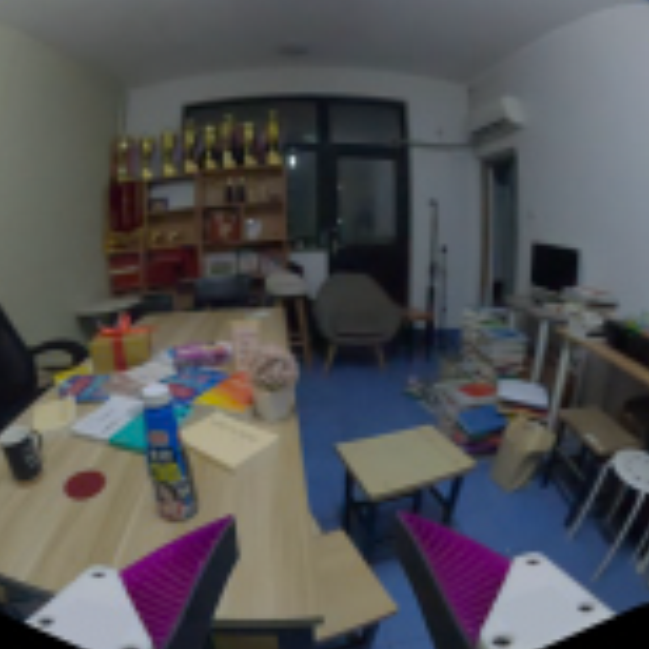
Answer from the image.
By my estimate, point [579, 461] is 5.4 ft from the camera.
In camera coordinates, point [503, 99] has a depth of 8.0 ft.
Point [238, 347] is at a depth of 3.6 ft.
Going straight from point [381, 174] to point [238, 347] covers 10.4 ft.
